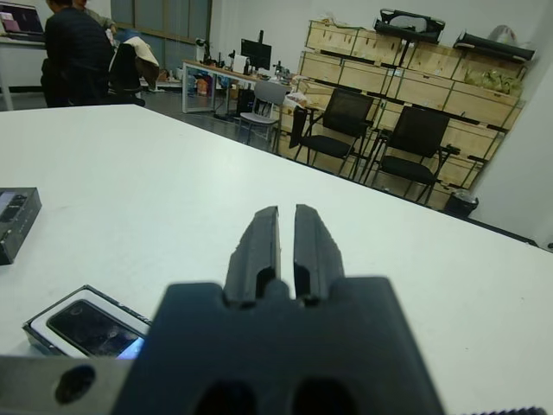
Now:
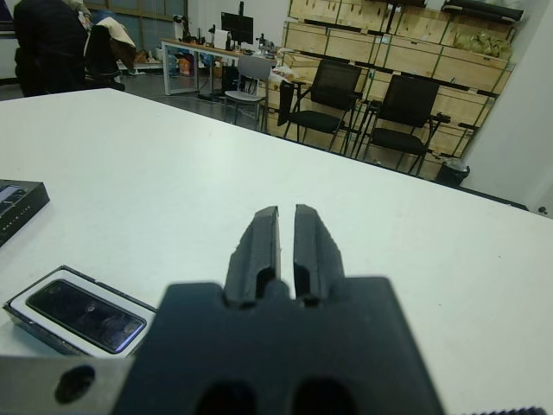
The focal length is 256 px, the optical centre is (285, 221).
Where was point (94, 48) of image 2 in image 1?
[119, 65]
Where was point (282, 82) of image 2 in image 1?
[296, 107]
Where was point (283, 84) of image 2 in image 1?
[297, 109]
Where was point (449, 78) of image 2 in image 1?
[460, 112]
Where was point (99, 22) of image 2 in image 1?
[127, 41]
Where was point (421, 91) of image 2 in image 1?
[431, 122]
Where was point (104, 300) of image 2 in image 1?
[127, 325]
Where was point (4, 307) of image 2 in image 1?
[24, 327]
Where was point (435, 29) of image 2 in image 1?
[446, 65]
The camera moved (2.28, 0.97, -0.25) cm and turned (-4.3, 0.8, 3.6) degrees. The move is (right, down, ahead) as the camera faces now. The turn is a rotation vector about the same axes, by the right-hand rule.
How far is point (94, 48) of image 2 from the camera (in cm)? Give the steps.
In image 1: (119, 65)
Lens distortion: small
Corrected for the turn = (119, 65) rotated by (4.3, -0.8, -3.6) degrees = (95, 47)
Disparity in x = 95 − 94 = 1 px, too small to triangulate
Depth ≈ 174.1 cm
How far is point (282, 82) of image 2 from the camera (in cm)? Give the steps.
In image 1: (296, 107)
Lens distortion: small
Corrected for the turn = (296, 107) rotated by (4.3, -0.8, -3.6) degrees = (285, 83)
Disparity in x = 285 − 282 = 3 px, too small to triangulate
Depth ≈ 216.5 cm
